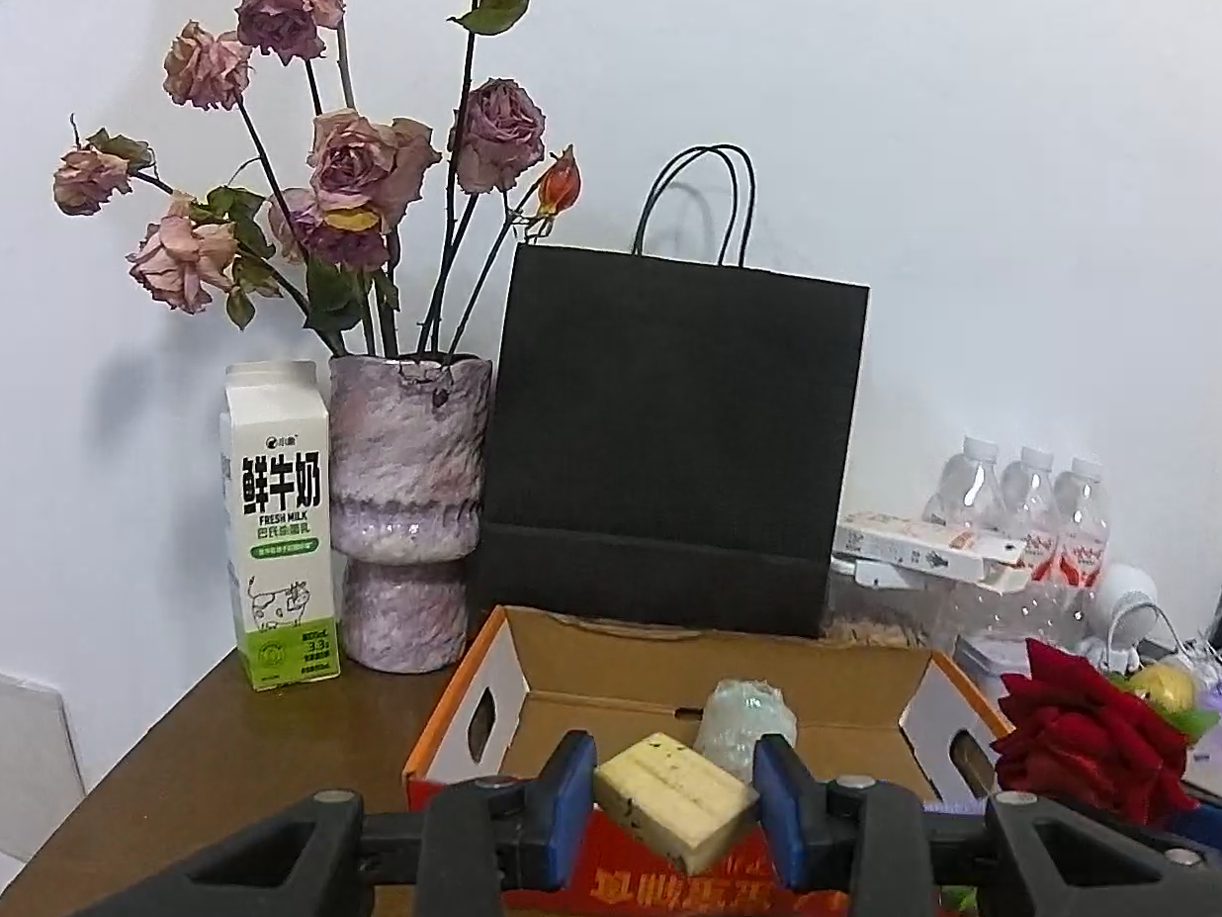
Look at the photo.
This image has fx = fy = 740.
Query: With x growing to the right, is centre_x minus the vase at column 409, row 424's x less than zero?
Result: No.
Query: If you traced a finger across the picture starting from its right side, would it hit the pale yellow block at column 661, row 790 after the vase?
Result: No.
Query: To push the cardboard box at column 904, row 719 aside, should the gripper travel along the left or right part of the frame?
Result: Right.
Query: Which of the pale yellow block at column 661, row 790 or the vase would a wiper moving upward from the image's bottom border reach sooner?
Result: The pale yellow block.
